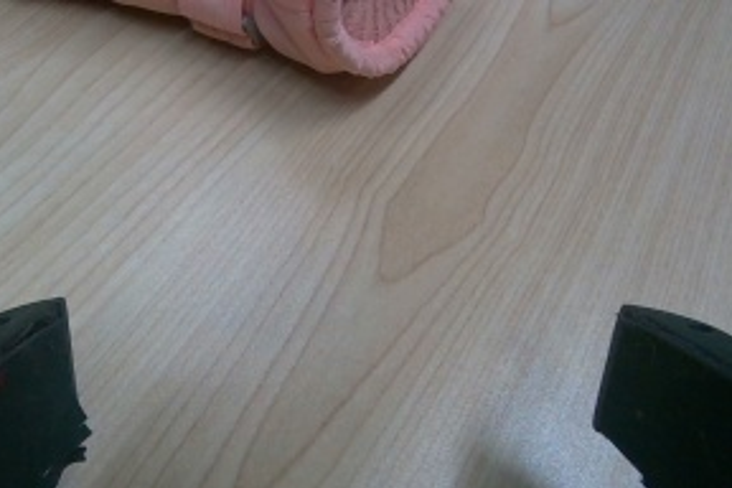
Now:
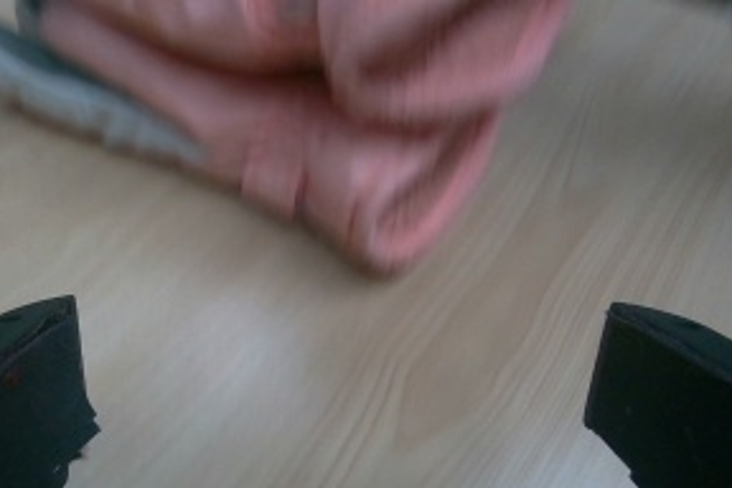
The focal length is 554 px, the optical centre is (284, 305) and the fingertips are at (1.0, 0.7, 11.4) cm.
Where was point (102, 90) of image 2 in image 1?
out of view
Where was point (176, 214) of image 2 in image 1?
[111, 55]
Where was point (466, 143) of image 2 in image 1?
out of view
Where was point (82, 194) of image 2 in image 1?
out of view
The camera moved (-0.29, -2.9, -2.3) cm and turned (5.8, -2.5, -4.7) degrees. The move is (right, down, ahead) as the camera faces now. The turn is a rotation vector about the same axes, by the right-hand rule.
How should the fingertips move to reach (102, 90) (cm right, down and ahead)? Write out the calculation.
Match in image 1: out of view, so can't triangulate
Depth by eye: about 21.4 cm
Right of the camera = (x - centre x) * depth / focal length = (102 - 284) * 21.4 / 554 = -7.0 cm
Down from the camera = (y - centre y) * depth / focal length = (90 - 305) * 21.4 / 554 = -8.3 cm
From the fingertips = (right, down, depth) - fingertips = (-7.0, -8.3, 21.4) - (1.0, 0.7, 11.4) = (-8.0, -9.0, 10.0) cm
Would closing now pinch that exact spot? no
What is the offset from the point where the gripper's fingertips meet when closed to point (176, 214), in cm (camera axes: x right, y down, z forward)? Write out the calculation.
Match in image 1: (111, 55)
Lens distortion: small
With the camera's turn undone = (111, 55) rotated by (-5.8, 2.5, 4.7) degrees = (161, 111)
Shift in y = 111 - 214 = -103 px
Pixels from centre = 111 - 305 = -194 px
Depth = (focal length * move down - pixels from centre * move ahead) / shift = (554 * (-2.9) - (-194) * (-2.3)) / (-103) = (-1606.6 - 446.2) / (-103) = -2052.8 / (-103) = 19.9 cm
Right of the camera = (x - centre x) * depth / focal length = (176 - 284) * 19.9 / 554 = -3.9 cm
Down from the camera = (y - centre y) * depth / focal length = (214 - 305) * 19.9 / 554 = -3.3 cm
From the fingertips = (right, down, depth) - fingertips = (-3.9, -3.3, 19.9) - (1.0, 0.7, 11.4) = (-4.9, -4.0, 8.5) cm
Would closing now pinch that exact spot? no
